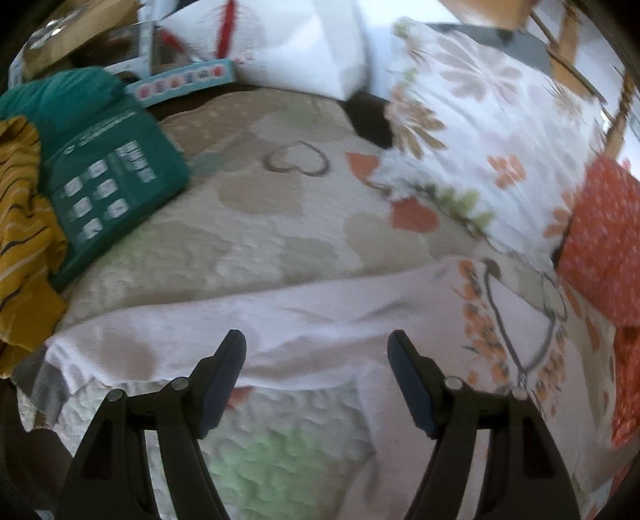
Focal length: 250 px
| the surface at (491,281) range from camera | 29.9 cm |
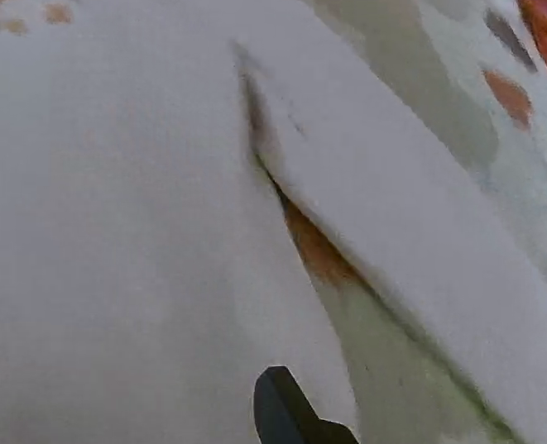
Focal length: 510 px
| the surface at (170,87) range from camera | 21.2 cm |
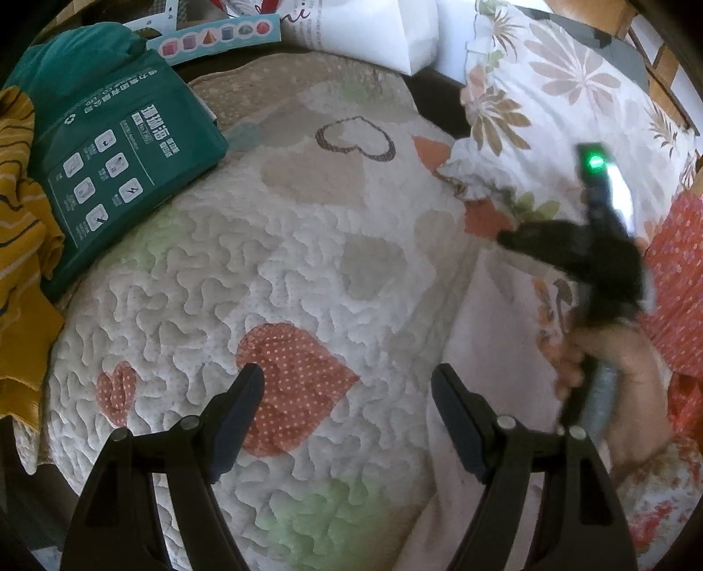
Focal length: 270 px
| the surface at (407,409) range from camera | 18.4 cm |
